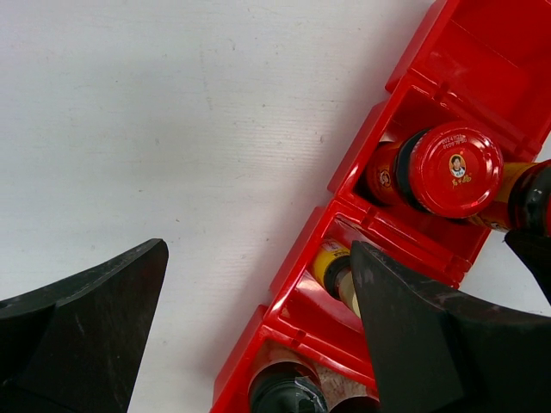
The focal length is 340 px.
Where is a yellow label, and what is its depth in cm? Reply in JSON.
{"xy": [331, 249], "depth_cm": 27.9}
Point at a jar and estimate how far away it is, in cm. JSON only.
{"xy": [444, 172], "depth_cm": 22.5}
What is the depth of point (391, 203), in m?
0.292
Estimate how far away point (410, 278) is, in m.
0.099
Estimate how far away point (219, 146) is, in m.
0.343
